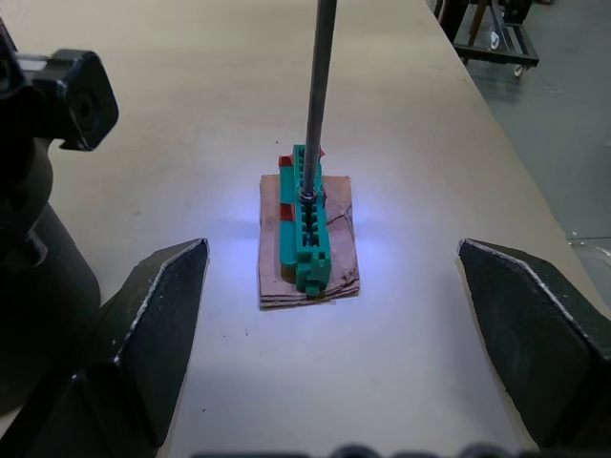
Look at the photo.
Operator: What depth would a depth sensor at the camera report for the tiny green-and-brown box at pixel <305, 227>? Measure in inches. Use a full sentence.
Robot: The tiny green-and-brown box at pixel <305, 227> appears at a camera distance of 4.1 inches.
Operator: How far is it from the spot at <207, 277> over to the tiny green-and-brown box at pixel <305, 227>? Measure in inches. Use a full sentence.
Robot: Measured point to point, the spot at <207, 277> and the tiny green-and-brown box at pixel <305, 227> are 1.2 inches apart.
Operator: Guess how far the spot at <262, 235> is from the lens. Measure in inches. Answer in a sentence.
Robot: The distance between the camera and the spot at <262, 235> comes out to 4.4 inches.
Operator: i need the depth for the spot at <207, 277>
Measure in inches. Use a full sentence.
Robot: The estimated depth of the spot at <207, 277> from the camera is 4.2 inches.
